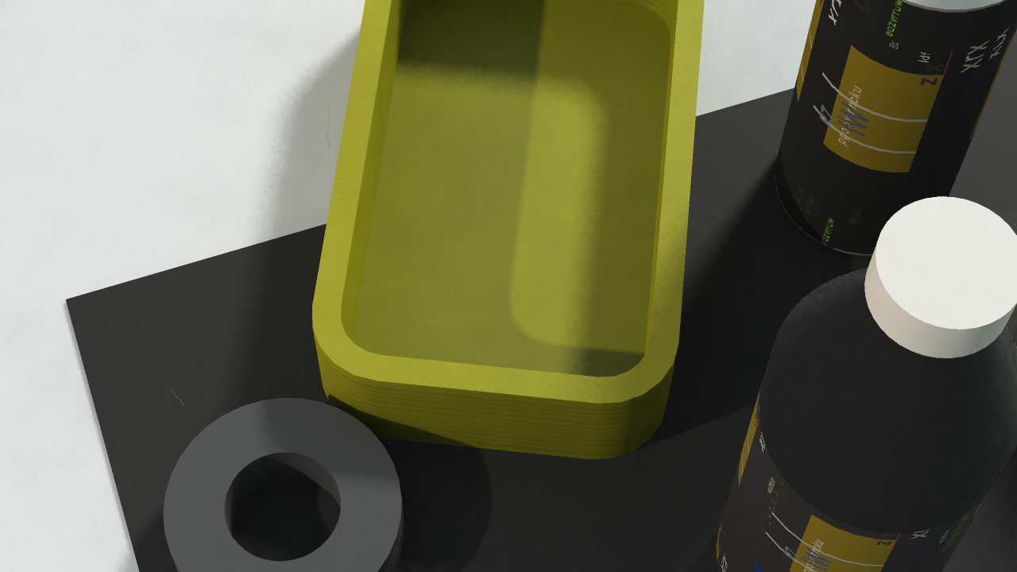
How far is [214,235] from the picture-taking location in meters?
0.606

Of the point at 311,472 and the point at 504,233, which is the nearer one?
the point at 311,472

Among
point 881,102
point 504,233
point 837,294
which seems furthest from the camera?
point 504,233

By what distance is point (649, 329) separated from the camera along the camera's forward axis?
563 mm

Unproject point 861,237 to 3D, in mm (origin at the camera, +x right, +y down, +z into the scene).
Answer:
(105, -14, 590)

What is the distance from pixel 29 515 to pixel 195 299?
0.081m

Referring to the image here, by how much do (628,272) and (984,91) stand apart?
0.399 feet

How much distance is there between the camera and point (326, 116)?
2.056 feet

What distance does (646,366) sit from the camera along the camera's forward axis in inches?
21.34

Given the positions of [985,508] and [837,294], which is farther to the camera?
[985,508]

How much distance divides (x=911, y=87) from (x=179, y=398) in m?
0.227

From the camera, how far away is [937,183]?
0.569m

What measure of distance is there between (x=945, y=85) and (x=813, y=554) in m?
0.133

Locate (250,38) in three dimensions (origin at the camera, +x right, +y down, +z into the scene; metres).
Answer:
(-0.083, -0.080, 0.640)

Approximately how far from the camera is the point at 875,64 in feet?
1.693

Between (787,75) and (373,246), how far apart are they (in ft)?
0.481

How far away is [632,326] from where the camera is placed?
588mm

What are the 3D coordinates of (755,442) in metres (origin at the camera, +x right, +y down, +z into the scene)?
(0.058, 0.037, 0.464)

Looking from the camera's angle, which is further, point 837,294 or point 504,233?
point 504,233

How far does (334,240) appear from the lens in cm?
55.9

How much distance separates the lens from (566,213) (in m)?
0.606

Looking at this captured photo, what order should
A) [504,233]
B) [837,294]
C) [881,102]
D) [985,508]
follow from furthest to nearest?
[504,233] → [985,508] → [881,102] → [837,294]
